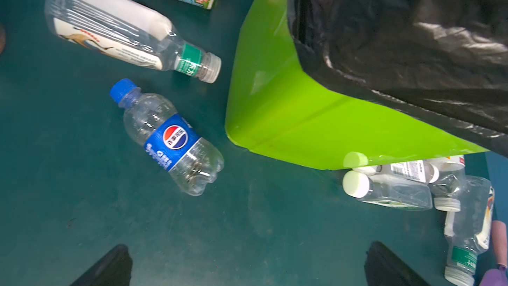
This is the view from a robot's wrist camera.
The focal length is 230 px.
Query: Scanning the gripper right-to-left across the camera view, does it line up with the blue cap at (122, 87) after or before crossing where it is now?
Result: After.
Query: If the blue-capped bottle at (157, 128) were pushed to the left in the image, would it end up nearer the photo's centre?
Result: No.
